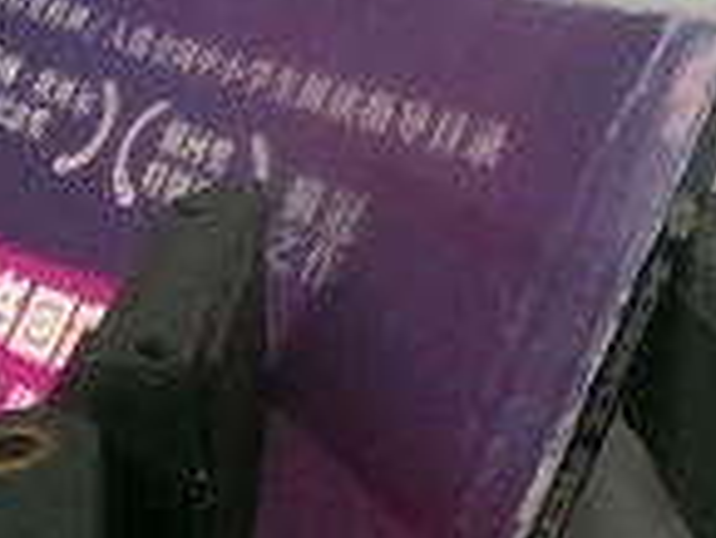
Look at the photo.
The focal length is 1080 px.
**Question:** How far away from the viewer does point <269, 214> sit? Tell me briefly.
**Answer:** Point <269, 214> sits 10.7 centimetres from the camera.

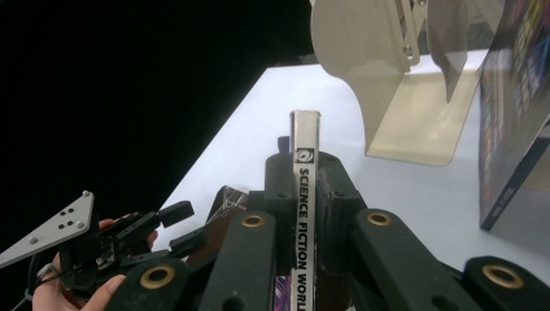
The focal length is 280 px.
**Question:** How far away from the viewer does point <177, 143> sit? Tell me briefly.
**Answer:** Point <177, 143> sits 127.7 centimetres from the camera.

